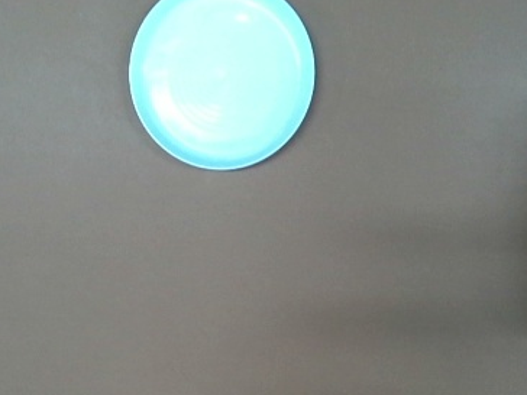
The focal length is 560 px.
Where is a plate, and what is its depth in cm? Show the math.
Pixel: (222, 55)
Edges: (129, 73), (314, 73)
Apparent span = 314 - 129 = 185 px
Physical span ≈ 18.6 cm
Depth = focal length · physical span / apparent span = 560 · 18.6 / 185 = 56.3 cm
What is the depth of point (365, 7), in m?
0.553
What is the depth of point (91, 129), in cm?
59.3
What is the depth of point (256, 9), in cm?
55.0
